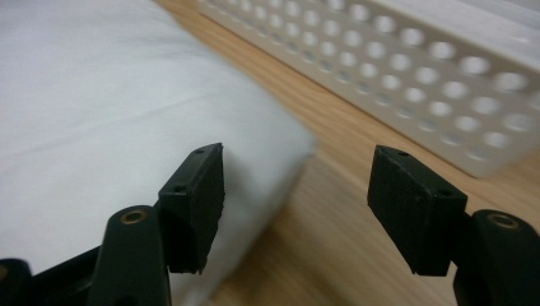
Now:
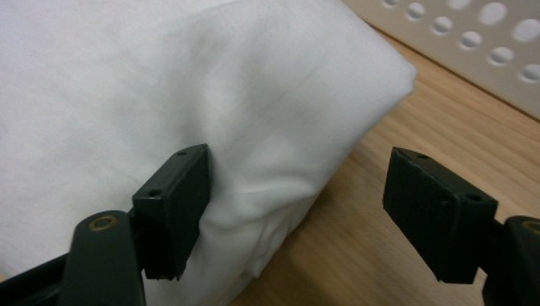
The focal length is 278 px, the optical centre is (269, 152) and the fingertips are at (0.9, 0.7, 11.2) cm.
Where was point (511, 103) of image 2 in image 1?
[443, 159]
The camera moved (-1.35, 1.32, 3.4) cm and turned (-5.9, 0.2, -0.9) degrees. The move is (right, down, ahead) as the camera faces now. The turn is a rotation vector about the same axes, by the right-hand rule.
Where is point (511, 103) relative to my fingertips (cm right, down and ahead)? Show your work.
In image 1: (443, 159)
Lens distortion: small
With the camera's turn undone = (443, 159) rotated by (5.9, -0.2, 0.9) degrees = (442, 133)
Shift in x = 442 - 511 = -69 px
Pixels from centre = 442 - 269 = 173 px
Depth = (focal length × move right - pixels from centre × move ahead) / shift = (278 × (-1.35) - 173 × 3.4) / (-69) = (-375.3 - 588.2) / (-69) = -963.5 / (-69) = 14.0 cm
Right of the camera = (x - centre x) × depth / focal length = (511 - 269) × 14.0 / 278 = 12.2 cm
Down from the camera = (y - centre y) × depth / focal length = (103 - 152) × 14.0 / 278 = -2.5 cm
Offset = (right, down, depth) - fingertips = (12.2, -2.5, 14.0) - (0.9, 0.7, 11.2) = (11.3, -3.2, 2.8) cm
Between the fingers? no
